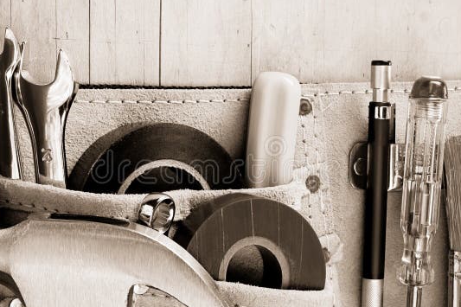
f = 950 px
The distance separating the screwdriver at (420, 204) and the open-end wrench at (6, 107) is roughly 6 inches.
The estimated depth of the open-end wrench at (6, 107) from the camera is 13 inches.
